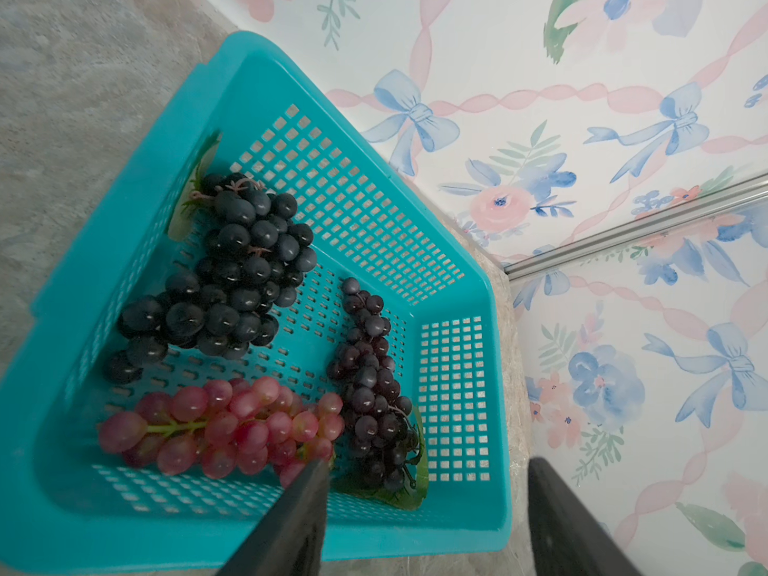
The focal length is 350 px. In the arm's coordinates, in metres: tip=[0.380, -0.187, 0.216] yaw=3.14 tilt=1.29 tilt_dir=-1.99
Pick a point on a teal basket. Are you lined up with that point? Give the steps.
Teal basket: at (59, 509)
Where the gripper would land if it went straight down: (188, 496)
Gap right in the image ≈ -0.051 m
Gap up in the image ≈ -0.007 m
Image right, in the arm's axes = (cos(yaw), sin(yaw)) = (cos(3.14), sin(3.14)) = (-1.000, 0.002)
Image up, in the arm's axes = (-sin(yaw), cos(yaw)) = (-0.002, -1.000)
Move = gap right * image right + gap up * image up = -0.051 * (-1.000, 0.002) + (-0.007) * (-0.002, -1.000) = (0.051, 0.007) m
Target = tip + move = (0.380, -0.187) + (0.051, 0.007) = (0.431, -0.180) m
Length of the move = sqrt(0.051^2 + 0.007^2) = 0.051 m
Lined up (within 0.02 m)? 0.051 >= 0.02, so no
